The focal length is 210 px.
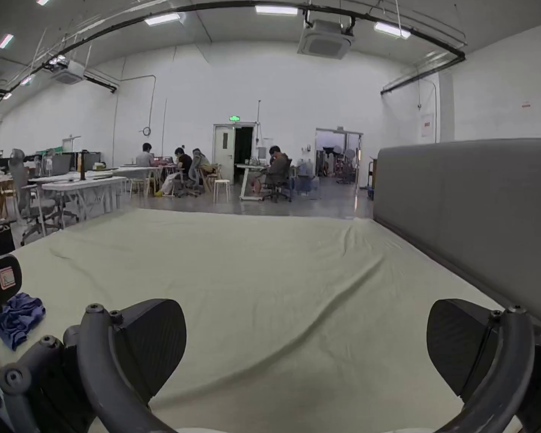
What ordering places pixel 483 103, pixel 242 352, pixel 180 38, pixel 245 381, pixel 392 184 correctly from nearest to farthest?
pixel 245 381
pixel 242 352
pixel 392 184
pixel 483 103
pixel 180 38

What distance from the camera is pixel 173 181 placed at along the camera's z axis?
468.8cm

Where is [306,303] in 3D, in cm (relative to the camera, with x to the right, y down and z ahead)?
(9.2, 23.8, 55.1)

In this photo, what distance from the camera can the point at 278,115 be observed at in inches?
261.63

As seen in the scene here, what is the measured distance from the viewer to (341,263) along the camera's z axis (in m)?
0.774

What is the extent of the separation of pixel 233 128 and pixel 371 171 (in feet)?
15.409

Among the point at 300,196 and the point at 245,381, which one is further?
the point at 300,196

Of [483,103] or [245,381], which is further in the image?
[483,103]

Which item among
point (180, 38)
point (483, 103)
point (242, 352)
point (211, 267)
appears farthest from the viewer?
point (180, 38)

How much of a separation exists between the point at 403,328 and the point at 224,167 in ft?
23.979

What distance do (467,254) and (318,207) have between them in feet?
12.657

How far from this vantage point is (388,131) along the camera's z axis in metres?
6.539

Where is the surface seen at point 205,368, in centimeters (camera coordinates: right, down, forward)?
(-13.4, 28.8, 33.7)

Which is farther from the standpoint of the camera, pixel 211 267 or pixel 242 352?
pixel 211 267

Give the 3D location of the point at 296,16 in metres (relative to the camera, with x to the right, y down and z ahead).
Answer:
(0.478, -5.774, 4.370)

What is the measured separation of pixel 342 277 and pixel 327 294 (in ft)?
0.395

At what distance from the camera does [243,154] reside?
7078mm

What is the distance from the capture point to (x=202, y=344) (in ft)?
1.311

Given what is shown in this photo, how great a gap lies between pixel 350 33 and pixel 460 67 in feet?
17.936

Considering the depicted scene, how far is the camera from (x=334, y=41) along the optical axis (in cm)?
301.1

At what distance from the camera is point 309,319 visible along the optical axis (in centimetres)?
48.6

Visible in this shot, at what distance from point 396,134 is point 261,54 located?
5741 mm

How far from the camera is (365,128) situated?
6.582m
